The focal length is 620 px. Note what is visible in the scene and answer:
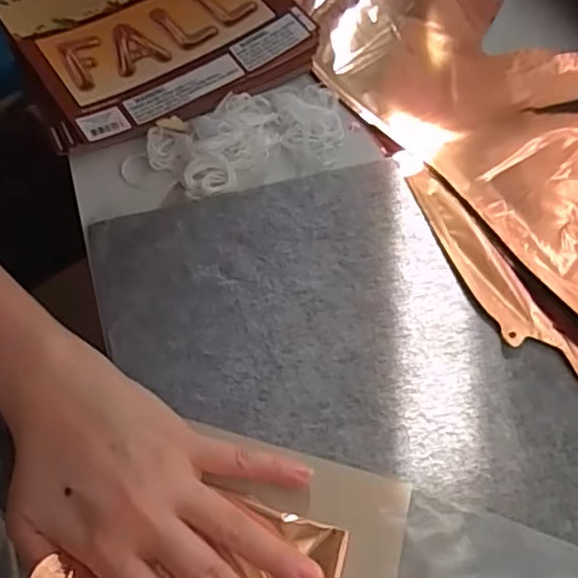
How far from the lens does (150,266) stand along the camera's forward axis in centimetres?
39.2

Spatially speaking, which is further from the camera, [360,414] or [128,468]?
[360,414]

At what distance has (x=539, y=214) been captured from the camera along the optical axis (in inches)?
16.67

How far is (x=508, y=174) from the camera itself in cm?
43.7

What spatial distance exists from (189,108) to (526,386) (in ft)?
0.965

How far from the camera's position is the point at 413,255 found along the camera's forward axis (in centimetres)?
41.1

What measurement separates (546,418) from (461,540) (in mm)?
89

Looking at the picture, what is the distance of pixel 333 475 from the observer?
1.131 feet

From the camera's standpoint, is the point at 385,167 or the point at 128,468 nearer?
the point at 128,468

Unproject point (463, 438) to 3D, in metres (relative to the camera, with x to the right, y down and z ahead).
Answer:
(0.099, 0.085, 0.362)

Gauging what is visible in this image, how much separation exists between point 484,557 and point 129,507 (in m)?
0.186

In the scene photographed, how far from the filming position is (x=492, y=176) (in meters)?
0.436

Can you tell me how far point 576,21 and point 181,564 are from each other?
63.5 cm

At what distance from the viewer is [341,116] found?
1.506 ft

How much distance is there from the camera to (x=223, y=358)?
37.1 cm

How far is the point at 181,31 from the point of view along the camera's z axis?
475 mm

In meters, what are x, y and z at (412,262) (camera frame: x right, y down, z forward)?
(0.079, -0.018, 0.408)

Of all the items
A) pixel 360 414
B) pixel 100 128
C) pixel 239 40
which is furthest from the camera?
pixel 239 40

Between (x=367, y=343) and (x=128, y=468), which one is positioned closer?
(x=128, y=468)

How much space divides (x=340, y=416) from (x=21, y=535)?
177mm

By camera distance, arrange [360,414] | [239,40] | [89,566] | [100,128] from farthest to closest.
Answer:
[239,40] > [100,128] > [360,414] > [89,566]

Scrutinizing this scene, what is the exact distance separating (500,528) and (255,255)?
210 mm

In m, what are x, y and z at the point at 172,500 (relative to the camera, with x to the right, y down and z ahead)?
(-0.058, 0.103, 0.306)
